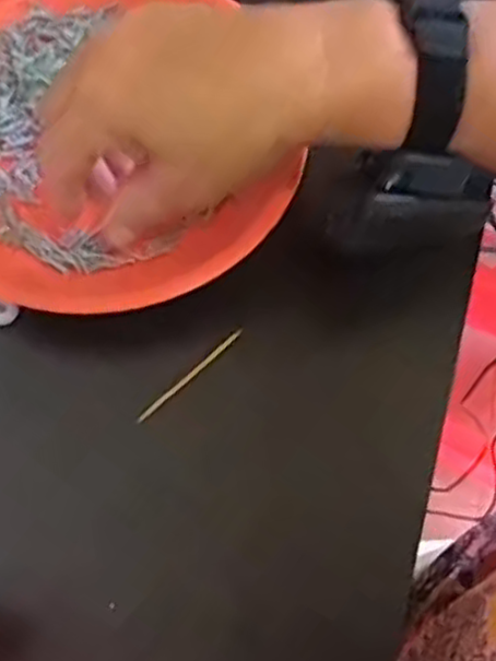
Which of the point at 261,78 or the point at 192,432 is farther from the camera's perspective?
the point at 192,432

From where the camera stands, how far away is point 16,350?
1.250 ft

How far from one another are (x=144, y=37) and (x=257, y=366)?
16.9cm

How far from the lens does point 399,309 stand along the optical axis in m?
0.397

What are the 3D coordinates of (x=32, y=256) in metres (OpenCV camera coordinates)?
(-0.103, -0.035, 0.387)

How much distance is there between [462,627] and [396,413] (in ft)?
0.363

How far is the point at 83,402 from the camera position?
38.7cm

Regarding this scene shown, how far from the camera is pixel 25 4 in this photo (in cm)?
42.7

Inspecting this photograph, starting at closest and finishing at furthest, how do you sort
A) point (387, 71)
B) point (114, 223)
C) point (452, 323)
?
point (387, 71)
point (114, 223)
point (452, 323)

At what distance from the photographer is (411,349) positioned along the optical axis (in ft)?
1.310

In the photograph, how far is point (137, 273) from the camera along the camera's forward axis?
14.86 inches

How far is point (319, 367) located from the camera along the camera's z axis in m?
0.406

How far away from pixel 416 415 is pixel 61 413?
0.177 metres

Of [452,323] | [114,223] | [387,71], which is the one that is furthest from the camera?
[452,323]

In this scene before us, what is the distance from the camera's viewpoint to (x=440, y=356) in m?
0.396

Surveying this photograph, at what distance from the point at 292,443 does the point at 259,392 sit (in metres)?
0.031

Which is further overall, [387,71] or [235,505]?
[235,505]

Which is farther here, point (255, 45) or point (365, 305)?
point (365, 305)

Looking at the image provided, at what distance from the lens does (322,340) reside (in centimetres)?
40.4

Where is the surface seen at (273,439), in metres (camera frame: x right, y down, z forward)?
(0.013, 0.057, 0.405)

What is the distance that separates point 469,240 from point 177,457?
0.178 metres

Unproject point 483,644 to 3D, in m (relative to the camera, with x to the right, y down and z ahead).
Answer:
(0.098, 0.130, 0.317)

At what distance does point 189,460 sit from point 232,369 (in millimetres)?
51
